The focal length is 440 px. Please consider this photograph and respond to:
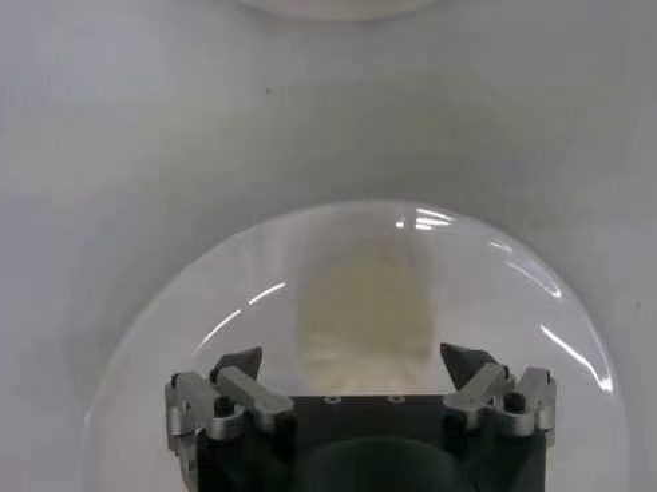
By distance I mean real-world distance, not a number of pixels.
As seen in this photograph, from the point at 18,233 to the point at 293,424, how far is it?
19.6 centimetres

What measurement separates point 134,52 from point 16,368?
18.7 cm

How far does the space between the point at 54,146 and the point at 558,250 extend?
0.302 m

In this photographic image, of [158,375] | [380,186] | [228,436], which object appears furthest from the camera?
[380,186]

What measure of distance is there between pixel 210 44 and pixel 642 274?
0.302 metres

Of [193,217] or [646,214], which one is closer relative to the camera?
[193,217]

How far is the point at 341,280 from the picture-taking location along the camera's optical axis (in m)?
0.247

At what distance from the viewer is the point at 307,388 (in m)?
0.256

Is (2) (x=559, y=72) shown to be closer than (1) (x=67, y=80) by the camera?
No

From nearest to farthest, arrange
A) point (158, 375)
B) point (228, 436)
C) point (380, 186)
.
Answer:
point (228, 436) < point (158, 375) < point (380, 186)

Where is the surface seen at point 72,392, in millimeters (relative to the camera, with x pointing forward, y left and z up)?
(248, 145, -83)

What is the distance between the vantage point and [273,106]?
0.253 m

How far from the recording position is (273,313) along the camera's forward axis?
0.808ft

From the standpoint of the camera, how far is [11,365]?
0.244 meters

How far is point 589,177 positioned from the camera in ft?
0.898

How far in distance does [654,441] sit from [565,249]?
0.488 ft

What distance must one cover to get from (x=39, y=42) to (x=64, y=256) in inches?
4.55

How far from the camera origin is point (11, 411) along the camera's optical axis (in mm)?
245

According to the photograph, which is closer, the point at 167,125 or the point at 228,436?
the point at 228,436

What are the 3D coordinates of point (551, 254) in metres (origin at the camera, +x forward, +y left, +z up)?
(0.274, -0.141, -0.006)

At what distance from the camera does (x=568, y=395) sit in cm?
26.4

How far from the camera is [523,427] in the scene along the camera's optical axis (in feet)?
0.468

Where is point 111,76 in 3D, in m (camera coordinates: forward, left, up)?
(0.243, 0.119, 0.092)
